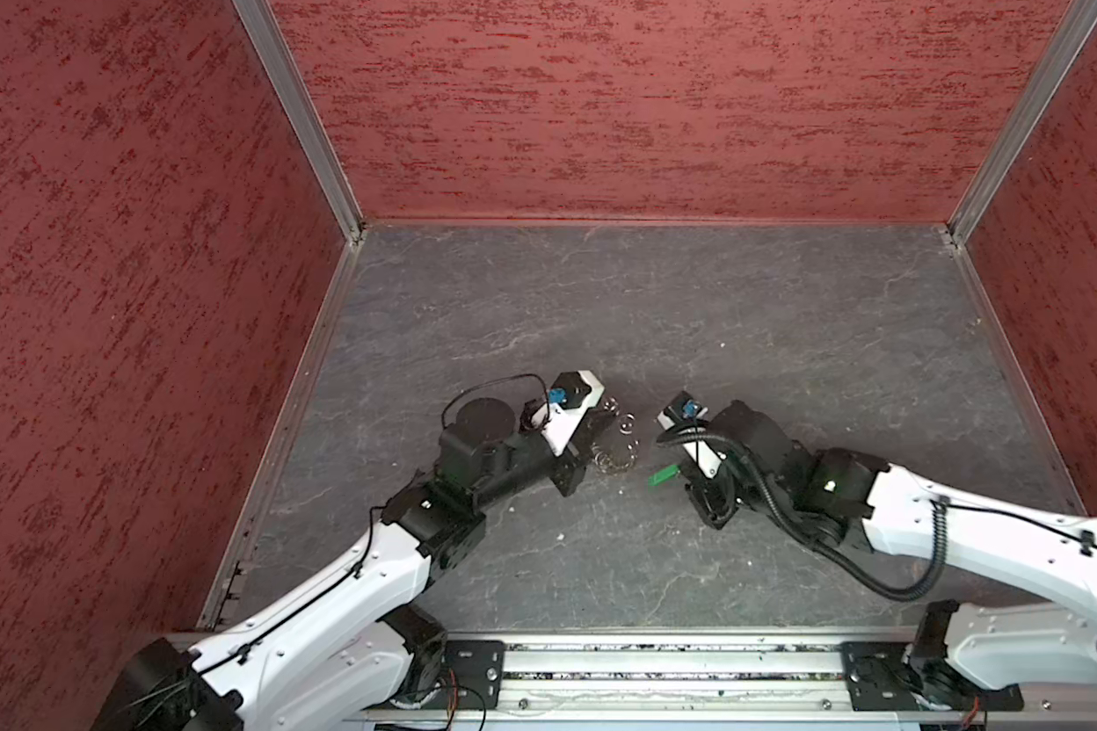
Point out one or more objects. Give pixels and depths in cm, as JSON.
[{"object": "aluminium front rail", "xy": [816, 672], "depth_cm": 76.6}]
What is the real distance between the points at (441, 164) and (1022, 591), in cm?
104.3
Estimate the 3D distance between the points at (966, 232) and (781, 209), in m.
0.374
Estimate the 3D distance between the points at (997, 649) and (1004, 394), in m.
0.536
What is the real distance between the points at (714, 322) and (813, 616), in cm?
46.7
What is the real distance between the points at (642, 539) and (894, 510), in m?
0.414
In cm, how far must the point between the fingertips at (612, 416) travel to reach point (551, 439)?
10.4
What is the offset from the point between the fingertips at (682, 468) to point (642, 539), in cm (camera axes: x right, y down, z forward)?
-5.1, 10.9, 5.0
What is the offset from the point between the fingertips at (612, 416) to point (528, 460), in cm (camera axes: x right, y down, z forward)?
-8.6, 2.7, -10.3
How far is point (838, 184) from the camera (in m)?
1.200
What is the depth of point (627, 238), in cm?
122.2
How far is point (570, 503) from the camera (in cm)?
87.7
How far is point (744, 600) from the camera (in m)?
0.812
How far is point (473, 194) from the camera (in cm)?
122.1
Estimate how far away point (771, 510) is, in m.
0.591
